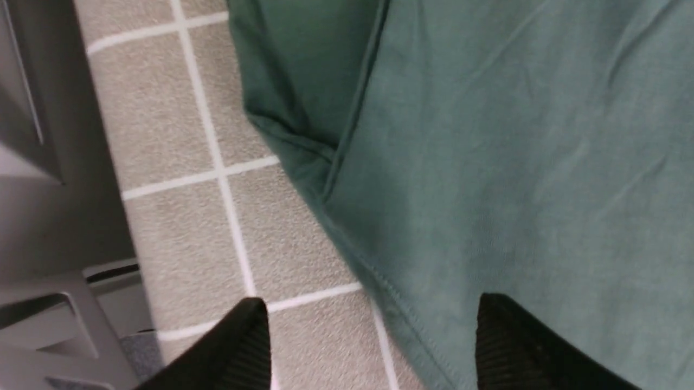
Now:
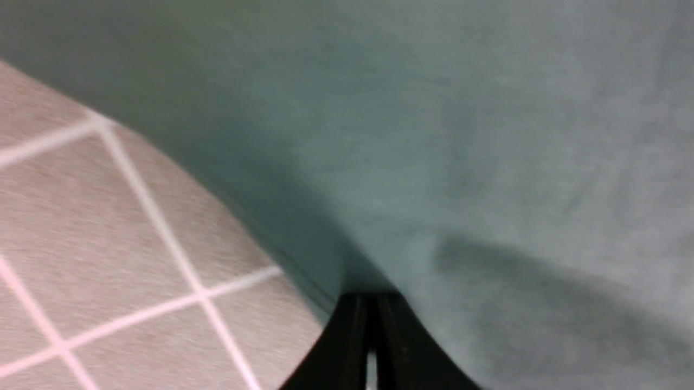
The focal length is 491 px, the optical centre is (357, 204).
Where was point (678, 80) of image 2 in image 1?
out of view
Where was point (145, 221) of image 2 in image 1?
[378, 350]
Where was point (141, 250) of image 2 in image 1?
[370, 372]
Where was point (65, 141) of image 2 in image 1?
[341, 291]
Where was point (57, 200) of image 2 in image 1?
[324, 330]
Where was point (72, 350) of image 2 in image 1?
out of view
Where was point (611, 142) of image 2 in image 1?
out of view
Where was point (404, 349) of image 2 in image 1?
on the gripper
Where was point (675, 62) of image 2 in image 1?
out of view
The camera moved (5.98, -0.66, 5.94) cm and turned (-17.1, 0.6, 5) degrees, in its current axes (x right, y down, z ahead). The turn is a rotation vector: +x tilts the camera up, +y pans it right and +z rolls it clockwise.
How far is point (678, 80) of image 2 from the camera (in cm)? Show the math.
Same point in image 1: out of view, so can't triangulate
Depth by eye ~ 11.3 cm
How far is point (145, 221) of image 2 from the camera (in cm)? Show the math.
Same point in image 1: (378, 350)
Lens distortion: small
Without the rotation = (378, 350) rotated by (17.1, -0.6, -5) degrees = (378, 197)
Shift in x = 378 - 145 = 233 px
Pixels from centre = 378 - 357 = 21 px
Depth = (focal length * move right - pixels from centre * move ahead) / shift = (491 * 5.98 - 21 * 5.94) / 233 = (2936.18 - 124.74) / 233 = 2811.44 / 233 = 12.1 cm
